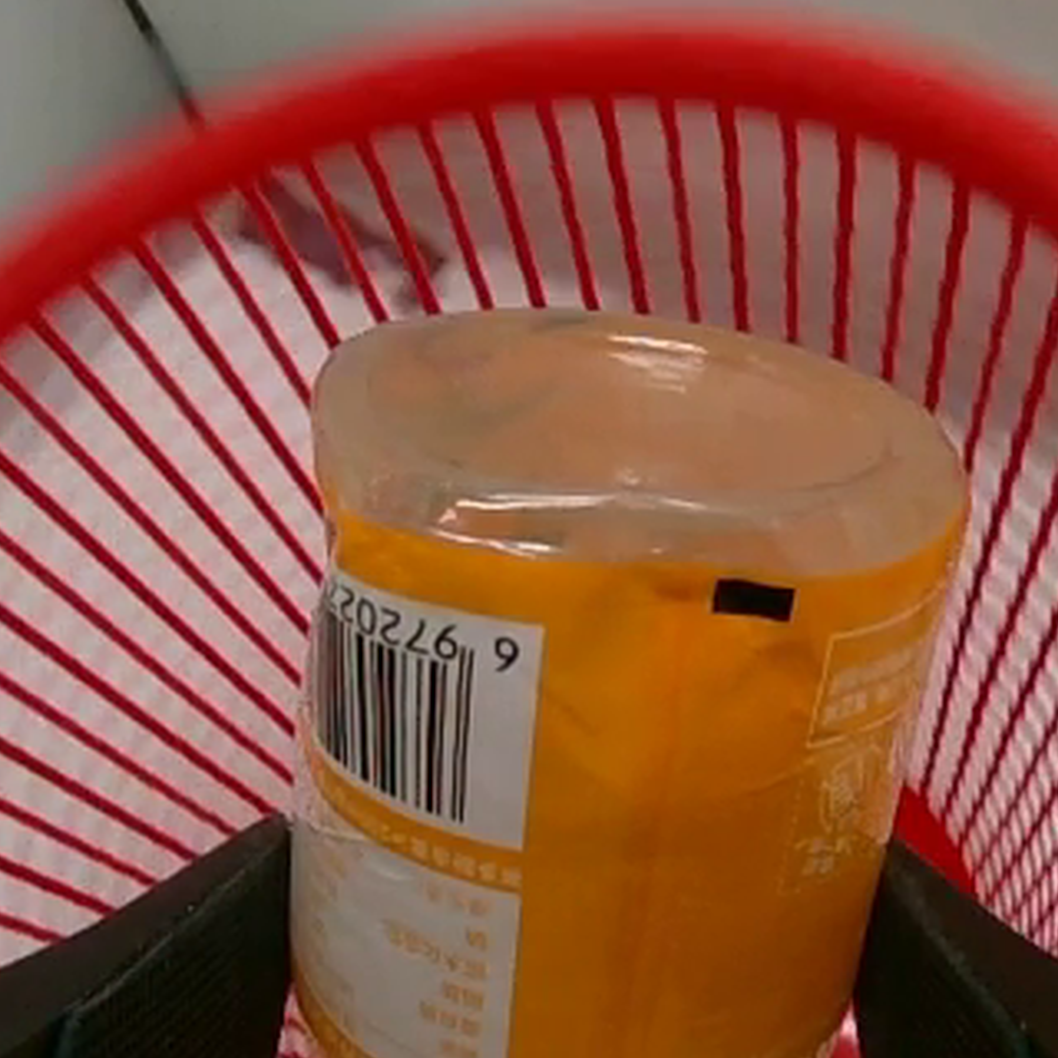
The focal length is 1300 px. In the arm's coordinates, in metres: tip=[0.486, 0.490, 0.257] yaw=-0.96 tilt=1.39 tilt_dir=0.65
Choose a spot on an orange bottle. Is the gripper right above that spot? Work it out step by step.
Orange bottle: pixel (623, 629)
Going straight down, the gripper lands at: (574, 858)
Offset right in the picture: about 0.016 m
Offset up in the picture: about -0.004 m
Picture right, in the arm's axes = (cos(yaw), sin(yaw)) = (cos(-0.96), sin(-0.96)) = (0.574, -0.819)
Picture up, in the arm's axes = (-sin(yaw), cos(yaw)) = (0.819, 0.574)
Move = offset right * picture right + offset up * picture up = 0.016 * (0.574, -0.819) + (-0.004) * (0.819, 0.574) = (0.006, -0.015) m
New position = tip + move = (0.486, 0.490) + (0.006, -0.015) = (0.492, 0.475) m
Distance to move = sqrt(0.006^2 + (-0.015)^2) = 0.016 m
Lined up (within 0.02 m)? 0.016 < 0.02, so yes
